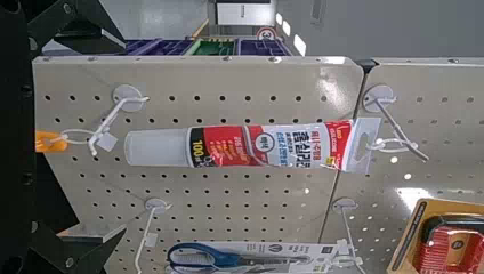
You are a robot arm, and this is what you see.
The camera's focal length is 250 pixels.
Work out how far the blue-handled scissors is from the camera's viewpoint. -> Depth: 30.0 centimetres.
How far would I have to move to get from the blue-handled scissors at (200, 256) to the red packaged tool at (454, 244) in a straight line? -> Roughly 31.7 centimetres in a straight line.
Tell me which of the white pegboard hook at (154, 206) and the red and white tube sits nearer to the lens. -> I'd say the red and white tube.
